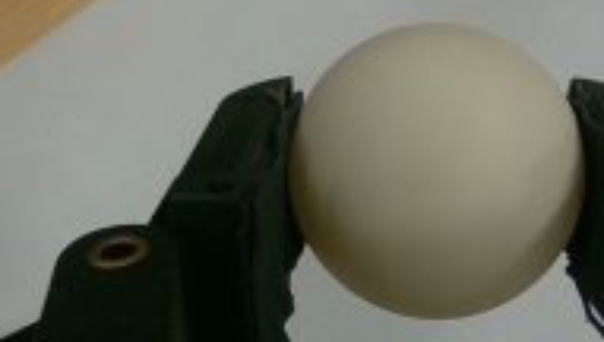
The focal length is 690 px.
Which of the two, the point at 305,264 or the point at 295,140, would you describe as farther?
the point at 305,264

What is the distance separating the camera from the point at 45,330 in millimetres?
64

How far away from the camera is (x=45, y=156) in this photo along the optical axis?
30.4 centimetres

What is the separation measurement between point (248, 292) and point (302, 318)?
0.619 ft

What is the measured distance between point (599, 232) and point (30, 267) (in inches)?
9.61

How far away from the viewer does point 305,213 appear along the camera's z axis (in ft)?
0.30

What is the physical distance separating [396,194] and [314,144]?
0.52 inches

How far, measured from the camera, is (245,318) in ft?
0.26

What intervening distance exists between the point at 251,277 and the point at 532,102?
0.04 meters

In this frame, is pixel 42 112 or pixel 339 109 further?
pixel 42 112

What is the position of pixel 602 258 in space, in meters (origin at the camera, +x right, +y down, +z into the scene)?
(0.039, 0.011, 0.086)

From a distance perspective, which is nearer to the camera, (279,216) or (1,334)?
(279,216)

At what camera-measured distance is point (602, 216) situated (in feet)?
0.28

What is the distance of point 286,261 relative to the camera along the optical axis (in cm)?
9.1

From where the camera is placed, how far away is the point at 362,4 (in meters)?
0.33

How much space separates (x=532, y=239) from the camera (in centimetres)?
8.4

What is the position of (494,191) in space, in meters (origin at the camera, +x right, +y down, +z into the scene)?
(0.023, 0.002, 0.082)

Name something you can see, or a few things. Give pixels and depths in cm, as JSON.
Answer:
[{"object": "cream ball", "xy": [431, 166], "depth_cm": 8.2}]
